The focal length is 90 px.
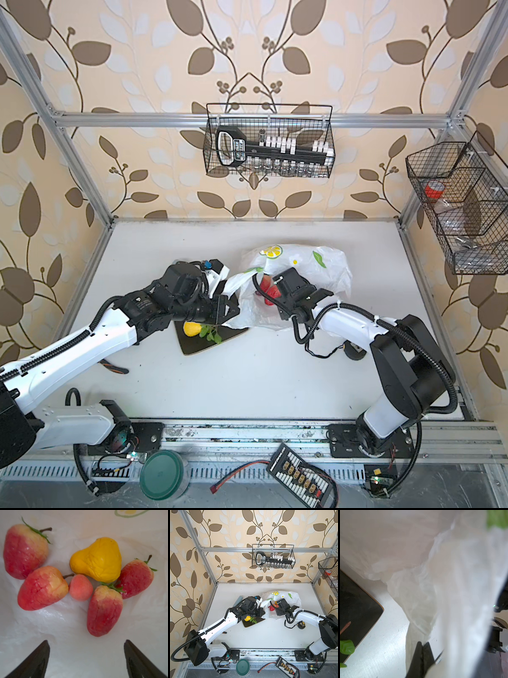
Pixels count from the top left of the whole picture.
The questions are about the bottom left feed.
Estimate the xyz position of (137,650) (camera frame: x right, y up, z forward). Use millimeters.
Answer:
(44, -43, 77)

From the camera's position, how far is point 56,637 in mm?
155

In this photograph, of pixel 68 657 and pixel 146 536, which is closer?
pixel 68 657

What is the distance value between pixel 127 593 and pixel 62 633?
124 millimetres

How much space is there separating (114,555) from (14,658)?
0.198m

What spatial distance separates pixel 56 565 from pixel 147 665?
16.9 cm

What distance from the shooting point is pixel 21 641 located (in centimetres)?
14.6

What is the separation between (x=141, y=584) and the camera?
15.0cm

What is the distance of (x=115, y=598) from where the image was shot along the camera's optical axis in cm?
13.6

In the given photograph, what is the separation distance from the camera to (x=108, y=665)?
165 mm

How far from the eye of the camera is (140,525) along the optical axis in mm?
220

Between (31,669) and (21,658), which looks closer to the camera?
(31,669)

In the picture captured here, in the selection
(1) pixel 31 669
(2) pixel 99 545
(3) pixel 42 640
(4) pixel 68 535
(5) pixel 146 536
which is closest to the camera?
(1) pixel 31 669

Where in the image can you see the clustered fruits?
(81, 587)

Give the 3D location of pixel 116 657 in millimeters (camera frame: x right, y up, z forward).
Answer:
(58, -105, 169)

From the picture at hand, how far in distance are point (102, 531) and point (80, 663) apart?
239mm

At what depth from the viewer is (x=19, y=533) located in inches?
4.71

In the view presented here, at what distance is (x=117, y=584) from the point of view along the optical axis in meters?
0.155
